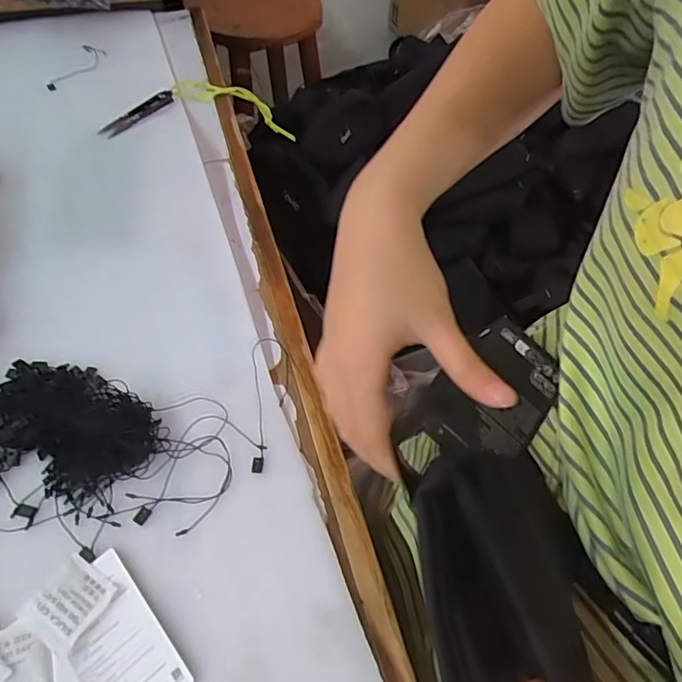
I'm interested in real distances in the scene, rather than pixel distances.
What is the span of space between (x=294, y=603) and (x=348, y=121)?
63.6 cm

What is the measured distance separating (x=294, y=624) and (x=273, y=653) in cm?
1.8

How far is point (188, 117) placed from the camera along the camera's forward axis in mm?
587

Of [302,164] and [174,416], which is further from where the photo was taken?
[302,164]

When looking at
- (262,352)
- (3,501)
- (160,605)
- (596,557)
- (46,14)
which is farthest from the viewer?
(46,14)

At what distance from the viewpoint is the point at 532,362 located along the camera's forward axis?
30.5 centimetres

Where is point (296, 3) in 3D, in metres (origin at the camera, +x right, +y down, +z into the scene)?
(-0.088, -0.667, 1.073)

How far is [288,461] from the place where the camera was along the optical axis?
1.167 ft

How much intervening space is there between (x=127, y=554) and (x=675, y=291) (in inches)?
12.28

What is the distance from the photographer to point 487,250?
2.503 ft

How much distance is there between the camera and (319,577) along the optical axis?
1.038 feet

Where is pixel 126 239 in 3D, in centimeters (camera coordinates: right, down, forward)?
(-18.1, -8.5, 45.7)

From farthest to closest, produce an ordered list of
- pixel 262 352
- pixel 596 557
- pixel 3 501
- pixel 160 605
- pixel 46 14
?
pixel 46 14
pixel 262 352
pixel 3 501
pixel 160 605
pixel 596 557

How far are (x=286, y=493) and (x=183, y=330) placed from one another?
0.519 feet

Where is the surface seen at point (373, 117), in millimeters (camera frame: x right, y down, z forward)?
(47, -320, 777)

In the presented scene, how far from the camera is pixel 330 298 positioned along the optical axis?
1.019 feet

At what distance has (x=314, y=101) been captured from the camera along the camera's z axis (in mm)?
895

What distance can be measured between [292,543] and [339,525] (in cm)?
3.1

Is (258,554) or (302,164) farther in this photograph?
(302,164)

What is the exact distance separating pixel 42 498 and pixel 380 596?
0.709ft

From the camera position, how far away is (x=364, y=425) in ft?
0.95

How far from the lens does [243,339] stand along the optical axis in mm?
408

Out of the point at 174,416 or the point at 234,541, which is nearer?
the point at 234,541
